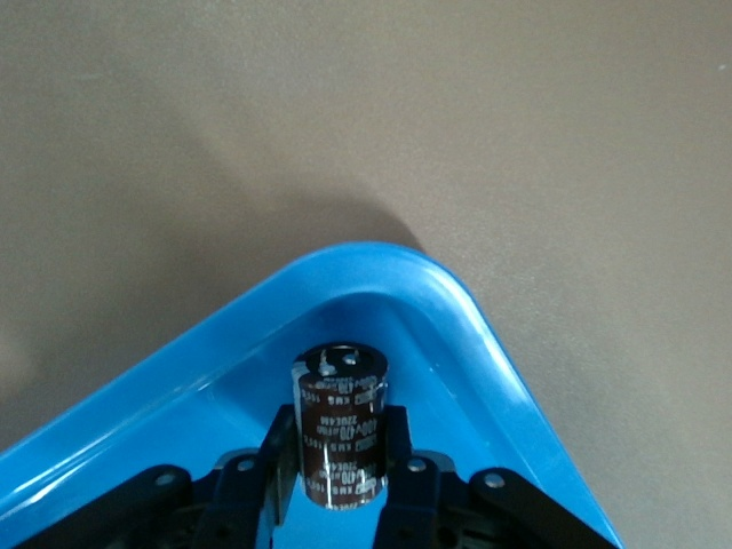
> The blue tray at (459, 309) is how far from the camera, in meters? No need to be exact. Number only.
0.12
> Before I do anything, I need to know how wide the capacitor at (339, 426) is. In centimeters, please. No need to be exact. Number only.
3
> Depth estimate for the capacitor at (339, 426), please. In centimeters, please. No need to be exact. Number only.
13
